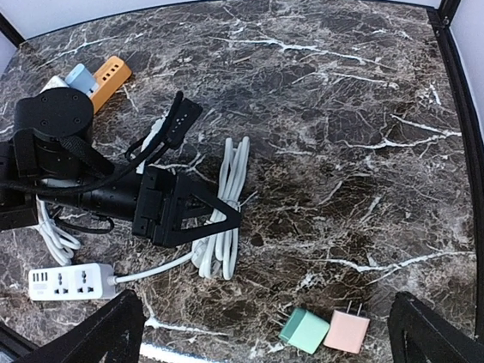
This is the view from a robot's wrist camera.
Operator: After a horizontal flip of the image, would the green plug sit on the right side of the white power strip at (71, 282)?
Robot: no
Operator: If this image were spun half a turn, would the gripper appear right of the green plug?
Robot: yes
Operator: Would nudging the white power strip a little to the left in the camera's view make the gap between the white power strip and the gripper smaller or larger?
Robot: larger
